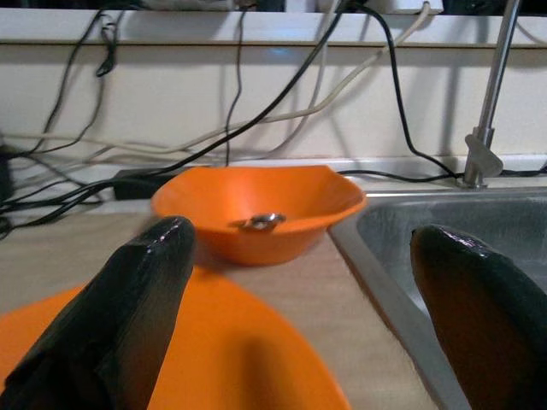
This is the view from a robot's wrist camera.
Which one's nearer, the point at <500, 236> or the point at <325, 354>? Answer: The point at <325, 354>.
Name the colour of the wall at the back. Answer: The wall is white or off-white.
Is the bowl located at <257, 209> or the point at <173, 149> the nearer one? Answer: The bowl located at <257, 209>.
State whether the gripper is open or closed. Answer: The gripper is open.
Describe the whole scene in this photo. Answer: A countertop beside a metal sink holds an orange bowl with a shiny metallic object in it and a flat, round orange item in front. Black and white cables run along the white wall behind, and a metal faucet stands at the right. Two dark gripper fingers reach in from the bottom of the view.
For this image, is the point at <123, 151> less than 0.3 m away from the camera? Answer: No.
So how much further back is the point at <40, 132> than the point at <255, 276>, then? Answer: Approximately 0.210 m.
